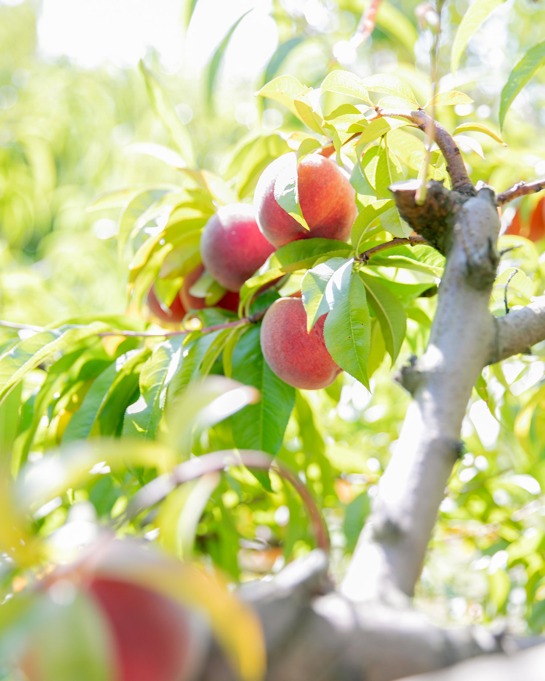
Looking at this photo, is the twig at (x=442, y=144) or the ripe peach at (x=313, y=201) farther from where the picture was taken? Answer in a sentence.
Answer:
Looking at the twig at (x=442, y=144) and the ripe peach at (x=313, y=201), the one further back is the ripe peach.
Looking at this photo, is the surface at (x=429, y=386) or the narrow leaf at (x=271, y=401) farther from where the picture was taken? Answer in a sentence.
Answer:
Looking at the surface at (x=429, y=386) and the narrow leaf at (x=271, y=401), the one further back is the narrow leaf at (x=271, y=401).
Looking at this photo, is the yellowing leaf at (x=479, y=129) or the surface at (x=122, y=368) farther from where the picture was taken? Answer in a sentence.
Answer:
Looking at the yellowing leaf at (x=479, y=129) and the surface at (x=122, y=368), the one further back is the surface at (x=122, y=368).
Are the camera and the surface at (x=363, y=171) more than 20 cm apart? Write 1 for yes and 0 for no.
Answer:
1
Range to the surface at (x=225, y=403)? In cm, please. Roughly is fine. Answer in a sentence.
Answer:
In camera coordinates, the surface at (x=225, y=403) has a depth of 39 cm.
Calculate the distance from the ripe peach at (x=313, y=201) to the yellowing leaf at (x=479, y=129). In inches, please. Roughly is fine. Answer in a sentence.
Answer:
The 3D distance between the ripe peach at (x=313, y=201) and the yellowing leaf at (x=479, y=129) comes to 5 in.
